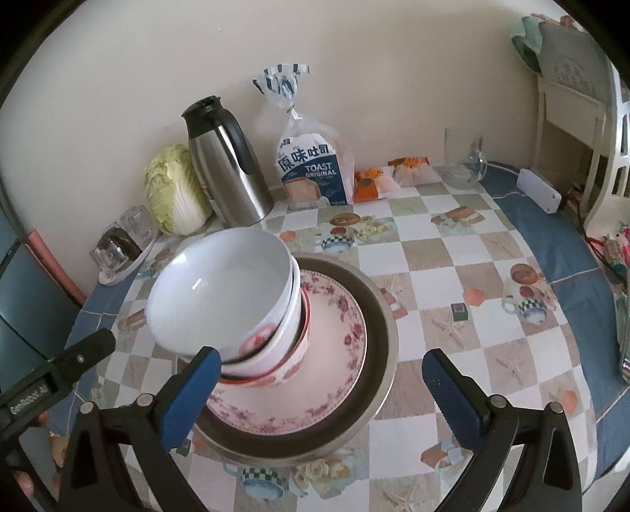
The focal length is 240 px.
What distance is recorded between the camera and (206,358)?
9.1 centimetres

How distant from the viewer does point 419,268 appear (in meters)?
0.309

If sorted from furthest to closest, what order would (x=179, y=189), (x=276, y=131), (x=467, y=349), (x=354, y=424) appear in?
1. (x=276, y=131)
2. (x=179, y=189)
3. (x=467, y=349)
4. (x=354, y=424)

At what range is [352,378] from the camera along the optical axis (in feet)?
0.609

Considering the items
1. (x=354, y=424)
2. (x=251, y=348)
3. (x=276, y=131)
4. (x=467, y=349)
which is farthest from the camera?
(x=276, y=131)

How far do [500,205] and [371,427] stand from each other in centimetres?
43.8

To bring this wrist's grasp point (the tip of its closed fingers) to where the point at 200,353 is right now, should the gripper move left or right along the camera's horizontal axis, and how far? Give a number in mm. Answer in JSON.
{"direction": "left", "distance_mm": 53}

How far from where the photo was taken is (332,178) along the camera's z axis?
39.8 centimetres

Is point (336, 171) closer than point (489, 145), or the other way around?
point (336, 171)

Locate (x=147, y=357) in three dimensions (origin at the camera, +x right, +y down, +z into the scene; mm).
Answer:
(-282, 131, 310)

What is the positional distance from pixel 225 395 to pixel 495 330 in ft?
1.002

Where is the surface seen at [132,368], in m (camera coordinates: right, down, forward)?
(-0.317, 0.155, 0.298)

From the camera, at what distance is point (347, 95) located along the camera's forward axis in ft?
1.318

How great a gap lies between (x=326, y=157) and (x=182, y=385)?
0.386 m

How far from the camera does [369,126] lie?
452 mm

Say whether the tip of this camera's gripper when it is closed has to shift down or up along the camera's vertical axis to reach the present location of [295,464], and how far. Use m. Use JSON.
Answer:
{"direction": "down", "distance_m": 0.103}

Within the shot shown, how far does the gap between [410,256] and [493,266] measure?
0.129m

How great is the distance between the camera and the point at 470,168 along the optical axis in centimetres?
38.2

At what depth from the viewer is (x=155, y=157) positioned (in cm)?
38.7

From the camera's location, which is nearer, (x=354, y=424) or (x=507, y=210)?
(x=354, y=424)

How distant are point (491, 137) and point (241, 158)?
0.583 meters

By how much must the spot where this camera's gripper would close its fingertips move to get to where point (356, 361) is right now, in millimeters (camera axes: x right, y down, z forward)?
(31, 37, 70)

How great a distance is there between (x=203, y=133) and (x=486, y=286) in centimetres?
51.1

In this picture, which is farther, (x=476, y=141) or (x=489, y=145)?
(x=489, y=145)

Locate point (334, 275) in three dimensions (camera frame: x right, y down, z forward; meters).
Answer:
(0.017, -0.002, 0.264)

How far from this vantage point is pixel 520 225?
309mm

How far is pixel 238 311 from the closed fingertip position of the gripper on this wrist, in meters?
0.066
